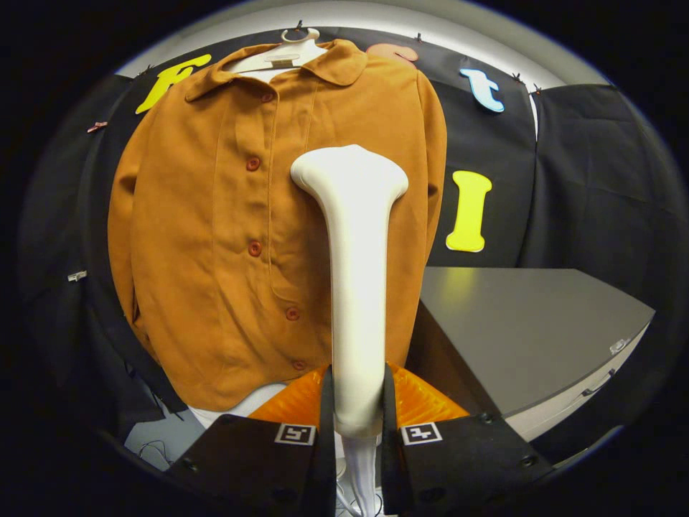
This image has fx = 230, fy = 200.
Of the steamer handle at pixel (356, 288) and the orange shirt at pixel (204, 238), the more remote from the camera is the orange shirt.
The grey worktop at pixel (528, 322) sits nineteen centimetres from the camera.
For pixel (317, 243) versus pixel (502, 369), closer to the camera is pixel (502, 369).
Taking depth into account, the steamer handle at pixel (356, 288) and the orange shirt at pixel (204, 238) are eighteen centimetres apart.
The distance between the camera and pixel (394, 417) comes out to seven centimetres.
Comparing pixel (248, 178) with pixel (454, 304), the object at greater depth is pixel (454, 304).
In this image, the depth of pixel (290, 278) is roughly twenty-three centimetres.
